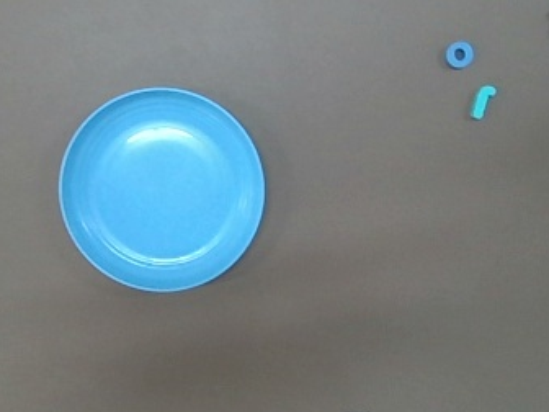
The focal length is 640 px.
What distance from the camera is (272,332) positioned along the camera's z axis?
2.131 ft

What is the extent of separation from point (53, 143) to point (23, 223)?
0.087m

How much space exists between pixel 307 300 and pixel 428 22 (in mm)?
295

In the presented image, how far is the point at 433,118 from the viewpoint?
63.6 cm

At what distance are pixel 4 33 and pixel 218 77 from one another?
0.214 metres

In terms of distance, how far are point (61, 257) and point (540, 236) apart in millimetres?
478

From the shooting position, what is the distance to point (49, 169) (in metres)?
0.608

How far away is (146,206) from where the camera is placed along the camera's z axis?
61.5cm

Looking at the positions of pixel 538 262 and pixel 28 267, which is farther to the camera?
pixel 538 262

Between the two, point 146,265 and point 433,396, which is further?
point 433,396

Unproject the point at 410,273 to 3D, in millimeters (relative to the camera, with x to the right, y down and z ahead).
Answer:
(134, 67, 654)

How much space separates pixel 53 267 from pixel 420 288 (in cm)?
37.0

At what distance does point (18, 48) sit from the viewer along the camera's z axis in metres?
0.590

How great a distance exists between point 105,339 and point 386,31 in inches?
16.27

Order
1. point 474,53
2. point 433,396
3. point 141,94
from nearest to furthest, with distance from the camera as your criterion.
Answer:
point 141,94 → point 474,53 → point 433,396

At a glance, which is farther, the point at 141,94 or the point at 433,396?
the point at 433,396

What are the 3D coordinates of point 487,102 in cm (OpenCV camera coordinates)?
(20.4, -10.1, 63.8)

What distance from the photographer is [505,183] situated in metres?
0.650

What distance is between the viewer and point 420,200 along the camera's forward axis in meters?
0.645

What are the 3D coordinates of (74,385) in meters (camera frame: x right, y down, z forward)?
(-0.207, 0.185, 0.639)

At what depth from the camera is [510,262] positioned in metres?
0.661

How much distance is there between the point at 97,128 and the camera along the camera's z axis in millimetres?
597

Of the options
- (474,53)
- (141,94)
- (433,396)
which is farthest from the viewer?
(433,396)
